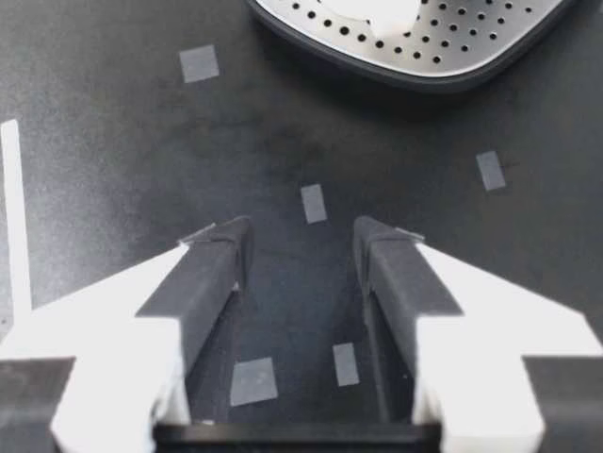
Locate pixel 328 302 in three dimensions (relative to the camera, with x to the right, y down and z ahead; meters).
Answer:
(0.014, 0.032, 0.290)

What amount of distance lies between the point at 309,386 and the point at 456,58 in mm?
167

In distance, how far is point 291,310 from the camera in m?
0.29

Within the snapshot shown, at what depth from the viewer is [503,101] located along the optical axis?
0.30 m

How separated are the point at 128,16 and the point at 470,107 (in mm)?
193

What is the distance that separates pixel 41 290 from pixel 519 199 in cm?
24.3

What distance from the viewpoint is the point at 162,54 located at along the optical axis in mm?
327

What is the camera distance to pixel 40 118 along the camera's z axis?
0.33m

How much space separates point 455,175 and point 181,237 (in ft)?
0.46

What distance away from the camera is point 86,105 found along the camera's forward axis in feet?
1.06

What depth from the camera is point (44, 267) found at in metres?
0.31

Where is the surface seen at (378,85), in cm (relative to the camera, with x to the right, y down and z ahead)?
(4.1, -7.8, 31.1)

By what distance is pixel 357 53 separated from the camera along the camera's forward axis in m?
0.27

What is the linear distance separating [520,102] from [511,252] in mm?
77

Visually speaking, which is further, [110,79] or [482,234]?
[110,79]

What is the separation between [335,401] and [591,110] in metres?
0.19

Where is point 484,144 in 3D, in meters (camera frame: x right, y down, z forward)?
(0.093, -0.045, 0.300)

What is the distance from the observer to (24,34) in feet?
1.11

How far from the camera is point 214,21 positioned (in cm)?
32.8

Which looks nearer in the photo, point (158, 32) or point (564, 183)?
point (564, 183)
